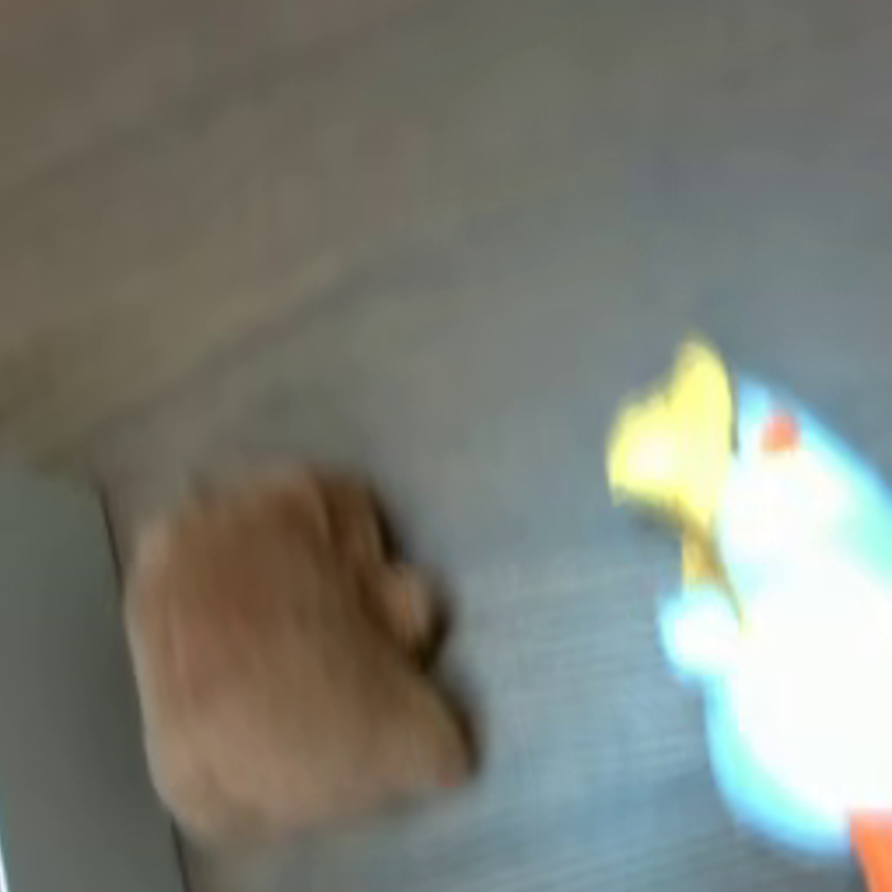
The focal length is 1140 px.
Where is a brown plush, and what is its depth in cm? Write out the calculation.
Position in the image: (306, 732)
Opposite edges: (244, 475), (325, 823)
Size in the image = √((325 − 244)² + (823 − 475)²) = 357 px
Physical size ≈ 10.1 cm
Depth = focal length × physical size / size in the image = 1140 × 10.1 / 357 = 32.3 cm
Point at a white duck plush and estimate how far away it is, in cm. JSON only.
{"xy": [827, 620], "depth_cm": 29.1}
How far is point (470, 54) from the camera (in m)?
0.400
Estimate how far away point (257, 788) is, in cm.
30.3
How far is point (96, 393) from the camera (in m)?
0.431
